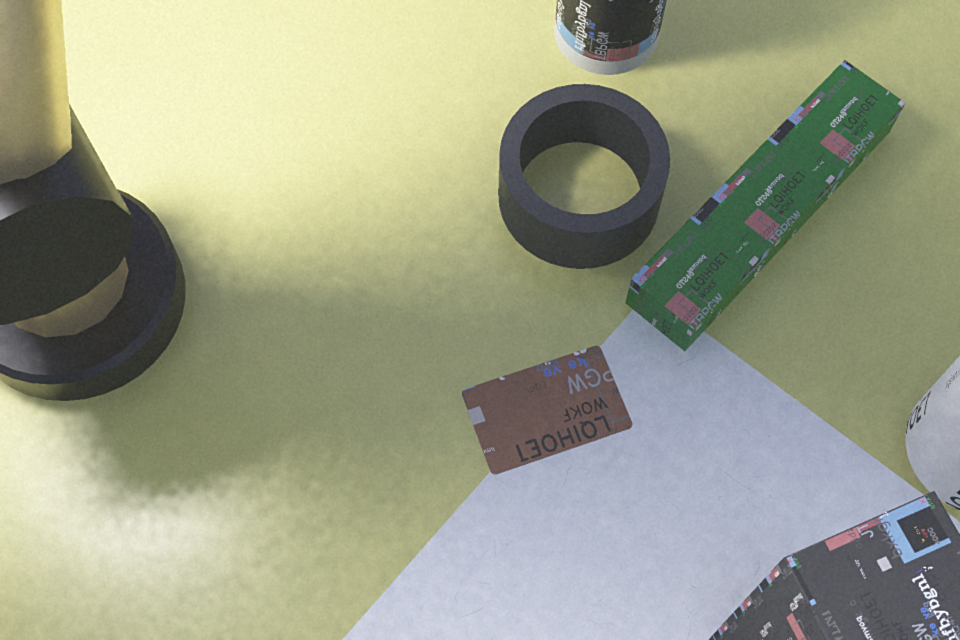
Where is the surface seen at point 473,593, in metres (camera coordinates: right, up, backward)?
(-0.004, -0.148, -0.718)

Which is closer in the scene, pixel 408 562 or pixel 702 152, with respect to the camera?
pixel 408 562

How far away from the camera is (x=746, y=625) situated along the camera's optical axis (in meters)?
0.625

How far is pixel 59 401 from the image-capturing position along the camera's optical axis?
2.501 feet

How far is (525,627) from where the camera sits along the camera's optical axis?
2.333ft

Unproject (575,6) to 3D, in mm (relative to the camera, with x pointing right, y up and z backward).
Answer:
(58, 189, -801)

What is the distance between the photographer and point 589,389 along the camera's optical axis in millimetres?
764

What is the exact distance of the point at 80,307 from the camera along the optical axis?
72.0cm

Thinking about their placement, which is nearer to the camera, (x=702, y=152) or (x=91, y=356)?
(x=91, y=356)

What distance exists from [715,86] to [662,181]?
11.6 centimetres

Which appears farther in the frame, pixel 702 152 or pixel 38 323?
pixel 702 152

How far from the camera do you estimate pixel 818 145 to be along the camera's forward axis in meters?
0.788

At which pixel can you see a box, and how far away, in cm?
(762,205), 77.2 cm

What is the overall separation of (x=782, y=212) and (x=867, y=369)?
0.340 ft

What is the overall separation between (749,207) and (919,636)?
0.315 meters

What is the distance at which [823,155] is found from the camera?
2.575ft

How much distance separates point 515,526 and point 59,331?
27.5cm

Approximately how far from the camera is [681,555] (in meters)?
0.726
